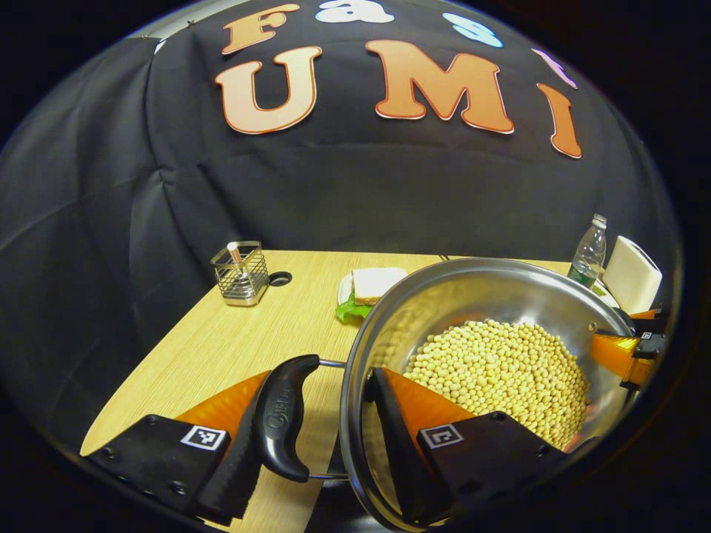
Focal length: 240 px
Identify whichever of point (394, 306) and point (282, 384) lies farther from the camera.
Point (394, 306) is deeper.

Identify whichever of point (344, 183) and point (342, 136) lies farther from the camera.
Point (344, 183) is deeper.

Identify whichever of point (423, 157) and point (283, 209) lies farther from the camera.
Point (283, 209) is deeper.

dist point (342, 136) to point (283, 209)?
Roughly 272 mm.

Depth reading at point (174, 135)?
Roughly 414 mm from the viewpoint.

